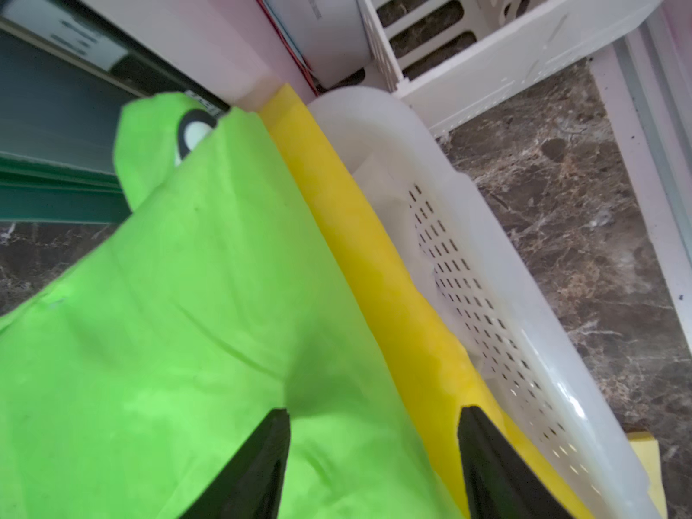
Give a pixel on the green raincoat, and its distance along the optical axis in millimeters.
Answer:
(160, 336), 105 millimeters

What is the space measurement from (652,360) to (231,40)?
0.302 metres

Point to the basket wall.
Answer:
(497,269)

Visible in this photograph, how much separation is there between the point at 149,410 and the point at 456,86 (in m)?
0.193

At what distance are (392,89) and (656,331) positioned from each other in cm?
24.1

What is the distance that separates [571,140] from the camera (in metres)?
0.195

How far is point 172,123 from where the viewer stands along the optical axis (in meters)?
0.100

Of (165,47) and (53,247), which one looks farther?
(53,247)

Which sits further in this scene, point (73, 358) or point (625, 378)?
point (625, 378)

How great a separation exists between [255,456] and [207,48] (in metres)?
0.107

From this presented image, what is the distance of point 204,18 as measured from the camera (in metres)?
0.084

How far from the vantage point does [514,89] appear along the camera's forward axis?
0.192m

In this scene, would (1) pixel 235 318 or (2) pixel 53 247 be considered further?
(2) pixel 53 247

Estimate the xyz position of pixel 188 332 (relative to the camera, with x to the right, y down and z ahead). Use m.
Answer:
(-0.052, 0.023, 0.103)

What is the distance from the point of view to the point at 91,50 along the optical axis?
0.133 m

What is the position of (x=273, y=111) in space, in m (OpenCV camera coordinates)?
(-0.029, -0.057, 0.123)

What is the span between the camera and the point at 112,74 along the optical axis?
0.147 metres

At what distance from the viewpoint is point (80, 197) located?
0.135 metres

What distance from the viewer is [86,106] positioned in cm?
13.8
